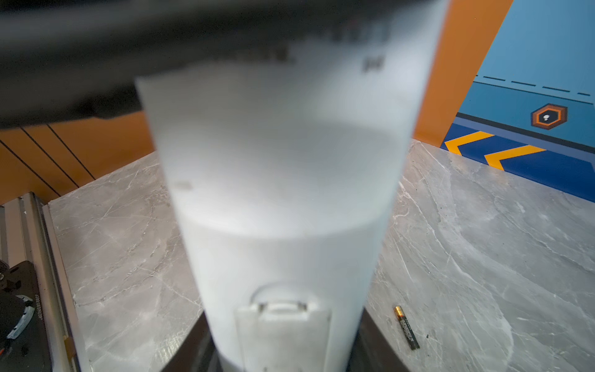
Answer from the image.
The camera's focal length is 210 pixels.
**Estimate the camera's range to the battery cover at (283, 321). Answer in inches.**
2 inches

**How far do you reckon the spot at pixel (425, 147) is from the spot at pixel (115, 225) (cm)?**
70 centimetres

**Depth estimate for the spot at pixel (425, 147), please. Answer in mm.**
524 millimetres

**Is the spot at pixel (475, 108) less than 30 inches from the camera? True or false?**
True

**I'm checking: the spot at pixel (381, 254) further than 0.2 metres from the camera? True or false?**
True

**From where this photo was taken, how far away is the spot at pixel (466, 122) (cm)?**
48 centimetres

